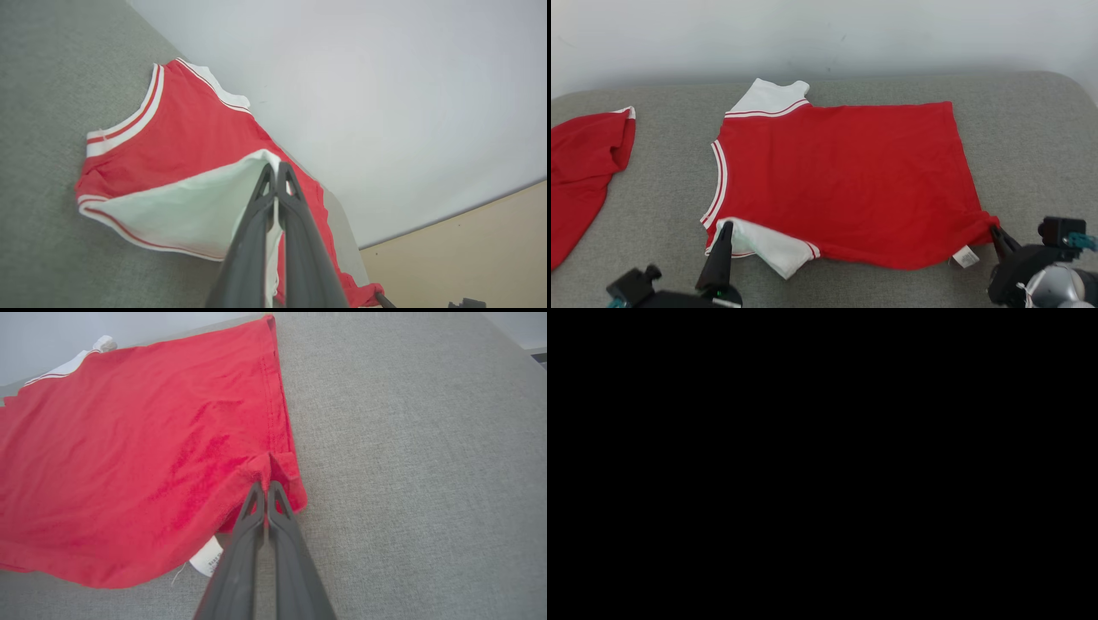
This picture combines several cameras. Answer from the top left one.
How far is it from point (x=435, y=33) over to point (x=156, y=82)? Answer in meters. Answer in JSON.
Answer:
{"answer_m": 0.699}
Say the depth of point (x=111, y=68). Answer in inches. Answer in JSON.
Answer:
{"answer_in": 8.9}
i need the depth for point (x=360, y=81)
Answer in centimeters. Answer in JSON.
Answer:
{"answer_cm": 61.0}
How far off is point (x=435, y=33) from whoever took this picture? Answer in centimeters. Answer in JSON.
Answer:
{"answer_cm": 54.3}
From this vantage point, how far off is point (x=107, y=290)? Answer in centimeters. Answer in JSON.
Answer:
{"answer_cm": 13.6}
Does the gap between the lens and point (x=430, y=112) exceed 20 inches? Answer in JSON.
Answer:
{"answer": true}
